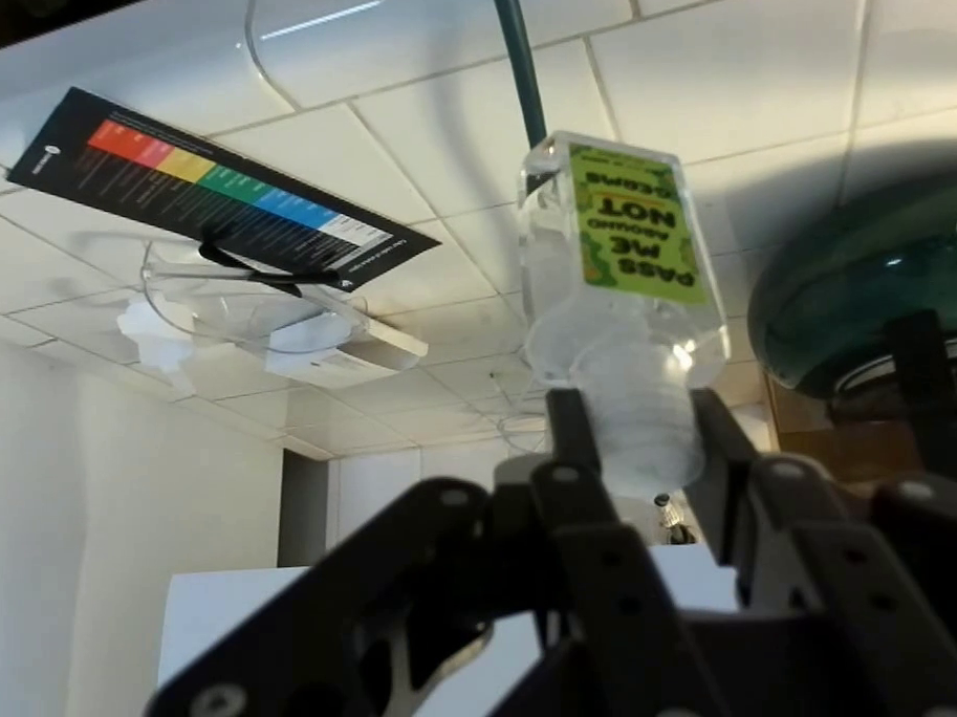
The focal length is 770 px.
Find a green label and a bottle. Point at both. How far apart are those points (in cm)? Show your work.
Green label: at (631, 212), depth ≈ 18.4 cm
Bottle: at (626, 338), depth ≈ 16.7 cm
Offset in the image plane ≈ 3.1 cm
Depth offset = 18.4 - 16.7 = 1.7 cm
Distance = √(offset in the image plane² + depth offset²) = √(3.1² + 1.7²) = 3.5 cm
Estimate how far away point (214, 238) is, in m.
0.45
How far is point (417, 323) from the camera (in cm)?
57.4
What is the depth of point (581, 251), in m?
0.17
